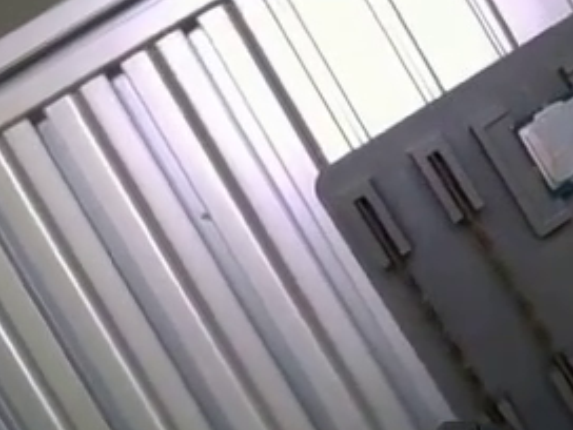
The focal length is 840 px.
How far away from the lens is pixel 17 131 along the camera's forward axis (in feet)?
1.291

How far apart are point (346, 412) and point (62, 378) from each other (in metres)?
0.129

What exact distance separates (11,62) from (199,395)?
17.0 cm

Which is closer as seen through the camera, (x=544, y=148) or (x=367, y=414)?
(x=544, y=148)

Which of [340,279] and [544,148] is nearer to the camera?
[544,148]

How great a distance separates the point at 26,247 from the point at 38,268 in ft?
0.036

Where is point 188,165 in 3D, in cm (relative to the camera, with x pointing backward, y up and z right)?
(-38.3, 2.2, -4.2)

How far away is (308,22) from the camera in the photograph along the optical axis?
373mm

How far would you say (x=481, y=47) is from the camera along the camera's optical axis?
36.1 centimetres

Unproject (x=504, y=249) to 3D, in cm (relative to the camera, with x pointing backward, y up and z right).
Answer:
(-35.6, -1.5, 9.5)

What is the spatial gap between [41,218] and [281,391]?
5.22 inches

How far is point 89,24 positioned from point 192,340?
0.488 ft

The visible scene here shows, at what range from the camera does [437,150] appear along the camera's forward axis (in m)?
0.338

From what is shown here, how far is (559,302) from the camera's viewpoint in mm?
354

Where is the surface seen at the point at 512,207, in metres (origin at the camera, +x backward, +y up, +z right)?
(-0.354, 0.003, 0.099)

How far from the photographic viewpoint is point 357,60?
14.58 inches

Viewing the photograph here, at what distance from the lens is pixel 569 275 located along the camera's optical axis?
353mm

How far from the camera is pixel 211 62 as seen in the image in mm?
380

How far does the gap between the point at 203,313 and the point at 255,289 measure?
0.085 feet

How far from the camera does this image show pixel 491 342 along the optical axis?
0.359m
